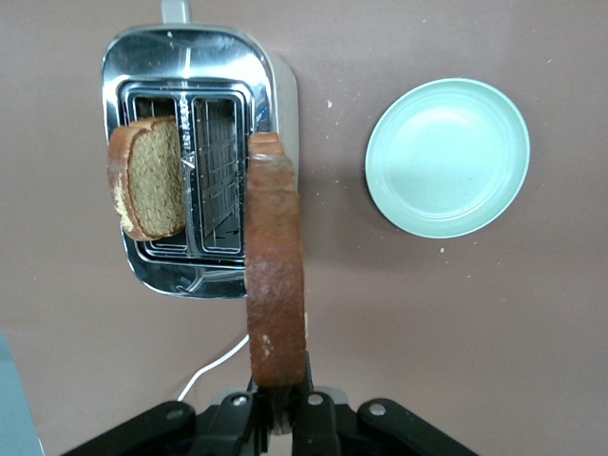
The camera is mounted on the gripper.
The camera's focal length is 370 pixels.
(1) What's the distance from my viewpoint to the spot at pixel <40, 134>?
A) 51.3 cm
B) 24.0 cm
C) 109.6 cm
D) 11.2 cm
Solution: A)
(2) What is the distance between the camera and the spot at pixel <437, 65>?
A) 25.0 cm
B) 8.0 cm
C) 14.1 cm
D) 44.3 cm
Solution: D)
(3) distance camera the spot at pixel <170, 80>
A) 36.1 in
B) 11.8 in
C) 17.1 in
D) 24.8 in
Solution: B)
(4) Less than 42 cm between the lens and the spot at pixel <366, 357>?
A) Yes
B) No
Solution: B)
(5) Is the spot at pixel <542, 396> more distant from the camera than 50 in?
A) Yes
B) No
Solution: B)
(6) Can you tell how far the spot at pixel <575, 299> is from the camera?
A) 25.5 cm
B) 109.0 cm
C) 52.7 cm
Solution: C)
